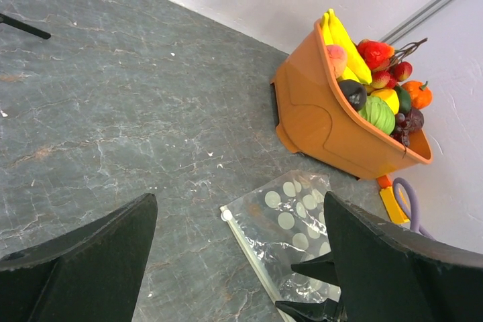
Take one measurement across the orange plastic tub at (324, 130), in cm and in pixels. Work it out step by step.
Physical size ≈ 35.5 cm
Edge pixels: (282, 63), (387, 173)
Size in the image = sqrt((387 - 282)^2 + (173 - 63)^2) = 152 px
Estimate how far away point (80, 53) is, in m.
0.405
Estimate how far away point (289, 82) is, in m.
0.605
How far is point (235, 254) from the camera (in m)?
0.421
